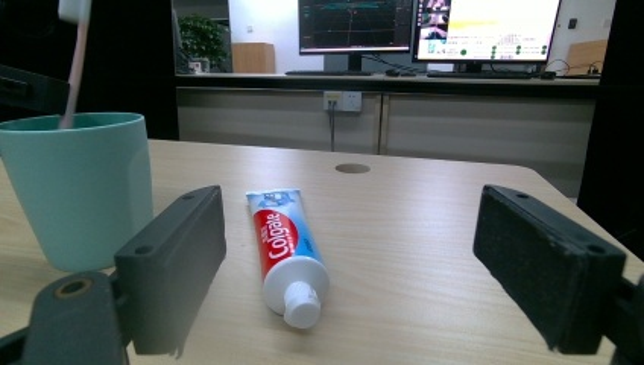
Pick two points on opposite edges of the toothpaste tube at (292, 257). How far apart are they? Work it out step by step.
Actual size ≈ 3.3 cm
Endpoints: (262, 262), (318, 253)
Size in the image = sqrt((318 - 262)^2 + (262 - 253)^2) = 57 px
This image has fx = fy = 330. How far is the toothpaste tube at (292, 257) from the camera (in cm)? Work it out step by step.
Distance = focal length * actual size / size in the image = 330 * 3.3 / 57 = 19.1 cm
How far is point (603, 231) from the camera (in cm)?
29.4
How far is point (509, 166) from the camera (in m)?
0.487
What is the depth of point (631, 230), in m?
0.981
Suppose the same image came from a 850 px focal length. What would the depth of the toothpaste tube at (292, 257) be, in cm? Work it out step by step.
Distance = focal length * actual size / size in the image = 850 * 3.3 / 57 = 49.2 cm
